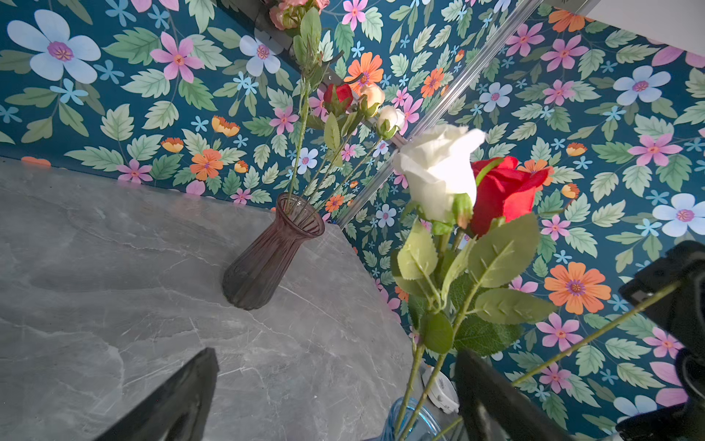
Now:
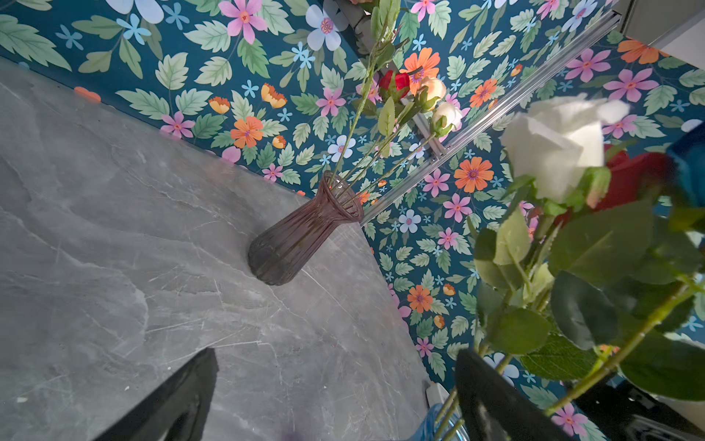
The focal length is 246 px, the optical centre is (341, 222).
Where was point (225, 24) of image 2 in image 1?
[161, 70]
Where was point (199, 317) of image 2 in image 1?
[178, 358]
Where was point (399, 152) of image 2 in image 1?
[363, 152]
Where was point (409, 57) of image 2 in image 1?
[351, 64]
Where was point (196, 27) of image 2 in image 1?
[132, 78]
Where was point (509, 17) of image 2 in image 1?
[439, 10]
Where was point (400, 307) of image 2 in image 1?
[389, 300]
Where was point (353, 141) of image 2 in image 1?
[315, 151]
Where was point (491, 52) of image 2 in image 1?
[431, 44]
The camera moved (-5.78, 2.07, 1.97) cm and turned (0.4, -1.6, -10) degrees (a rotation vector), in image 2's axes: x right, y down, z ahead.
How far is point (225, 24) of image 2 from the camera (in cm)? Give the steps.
In image 1: (161, 70)
Lens distortion: small, but non-square pixels can throw off triangulation
Depth by eye ~ 41.8 cm
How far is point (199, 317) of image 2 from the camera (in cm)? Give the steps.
In image 1: (178, 358)
Lens distortion: small, but non-square pixels can throw off triangulation
Depth by eye ~ 34.3 cm
